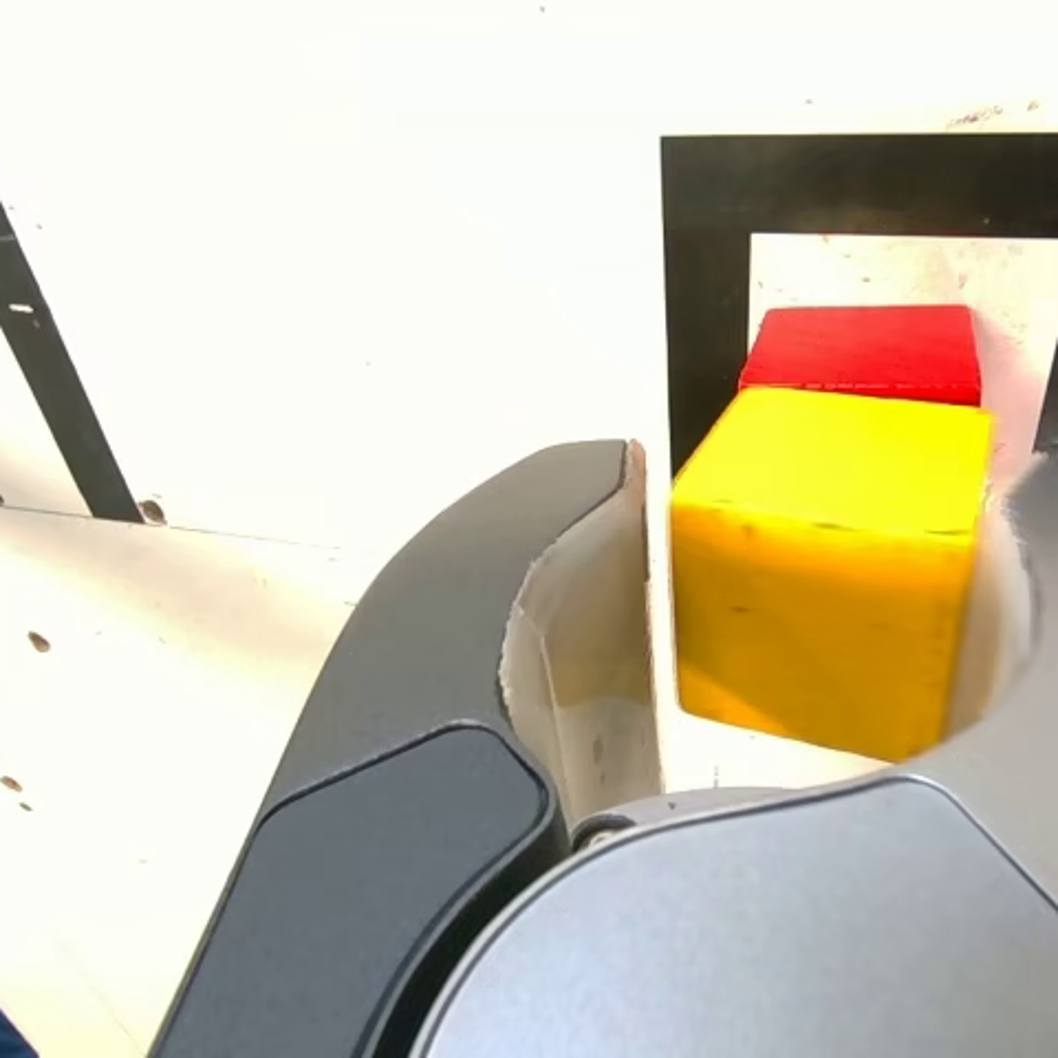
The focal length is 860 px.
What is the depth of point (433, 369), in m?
0.210
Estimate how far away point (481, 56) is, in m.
0.167
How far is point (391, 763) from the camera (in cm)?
7.2
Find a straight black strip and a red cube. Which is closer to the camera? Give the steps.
Straight black strip: at (12, 307), depth: about 23.3 cm
Red cube: at (862, 355), depth: about 15.4 cm
Compare the depths: 15.4 < 23.3
Closer to the camera: red cube
